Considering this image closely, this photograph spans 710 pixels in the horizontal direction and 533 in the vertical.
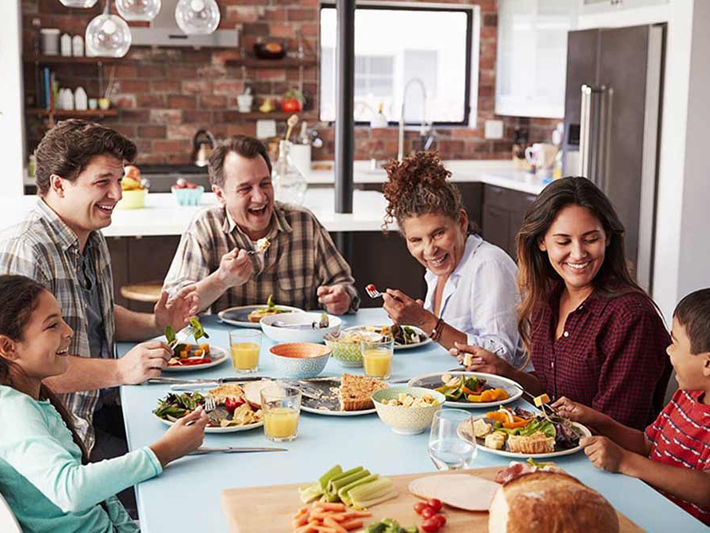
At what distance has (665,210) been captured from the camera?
16.1 ft

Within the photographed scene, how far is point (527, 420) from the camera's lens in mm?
2048

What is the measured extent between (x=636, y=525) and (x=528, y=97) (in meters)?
5.68

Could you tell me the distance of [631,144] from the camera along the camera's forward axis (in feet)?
16.4

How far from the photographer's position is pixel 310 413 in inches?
86.4

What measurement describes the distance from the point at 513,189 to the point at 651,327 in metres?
4.16

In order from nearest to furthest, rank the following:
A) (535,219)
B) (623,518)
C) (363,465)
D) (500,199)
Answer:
(623,518) < (363,465) < (535,219) < (500,199)

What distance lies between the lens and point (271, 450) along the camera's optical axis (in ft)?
6.44

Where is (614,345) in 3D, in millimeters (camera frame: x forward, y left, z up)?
(2371, -628, -191)

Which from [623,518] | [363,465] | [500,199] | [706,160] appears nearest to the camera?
[623,518]

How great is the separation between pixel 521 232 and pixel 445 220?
1.10 feet

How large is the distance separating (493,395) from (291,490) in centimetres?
74

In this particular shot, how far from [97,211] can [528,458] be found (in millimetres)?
1408

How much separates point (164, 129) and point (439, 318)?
4.59 m

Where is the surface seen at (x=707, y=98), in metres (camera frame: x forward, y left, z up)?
(4.73, -1.70, 0.81)

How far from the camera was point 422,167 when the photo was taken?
2.88 meters

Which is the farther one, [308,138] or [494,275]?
[308,138]

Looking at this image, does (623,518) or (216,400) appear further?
(216,400)

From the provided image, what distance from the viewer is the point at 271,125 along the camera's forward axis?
7.14m

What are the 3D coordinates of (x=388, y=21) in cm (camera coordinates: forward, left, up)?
(745, -25, 185)

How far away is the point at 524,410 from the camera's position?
86.1 inches

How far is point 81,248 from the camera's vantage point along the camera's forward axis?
9.01 ft

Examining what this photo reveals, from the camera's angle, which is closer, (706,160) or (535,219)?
(535,219)
